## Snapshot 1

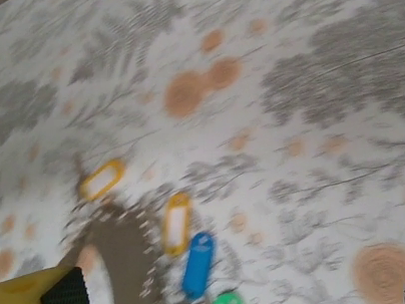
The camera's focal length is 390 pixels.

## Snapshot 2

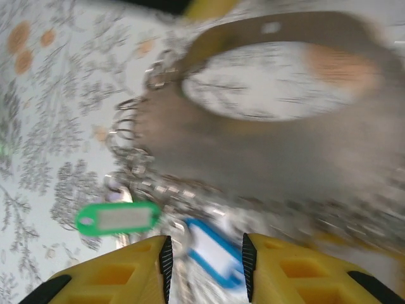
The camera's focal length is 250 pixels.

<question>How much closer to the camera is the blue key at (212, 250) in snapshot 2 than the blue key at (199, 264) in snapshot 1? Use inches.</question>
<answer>5.9</answer>
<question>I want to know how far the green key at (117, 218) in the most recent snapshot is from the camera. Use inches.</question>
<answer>5.7</answer>
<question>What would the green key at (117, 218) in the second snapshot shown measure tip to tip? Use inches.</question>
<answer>1.9</answer>
